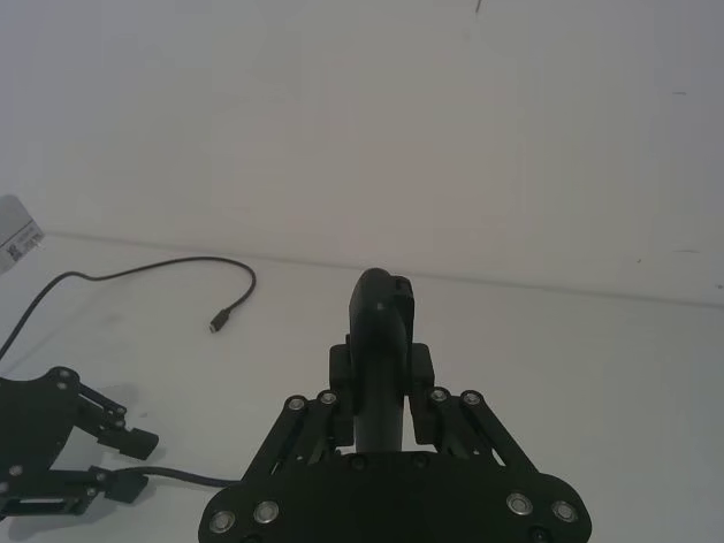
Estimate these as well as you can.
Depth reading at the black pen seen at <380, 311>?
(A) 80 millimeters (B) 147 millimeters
(B) 147 millimeters
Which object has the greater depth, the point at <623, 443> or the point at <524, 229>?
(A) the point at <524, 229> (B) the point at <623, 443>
(A) the point at <524, 229>
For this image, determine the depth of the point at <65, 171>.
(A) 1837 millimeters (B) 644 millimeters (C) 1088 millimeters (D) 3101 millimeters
(B) 644 millimeters
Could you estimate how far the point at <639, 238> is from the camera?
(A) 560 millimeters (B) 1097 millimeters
(A) 560 millimeters
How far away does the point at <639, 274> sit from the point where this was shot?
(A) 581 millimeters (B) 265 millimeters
(A) 581 millimeters
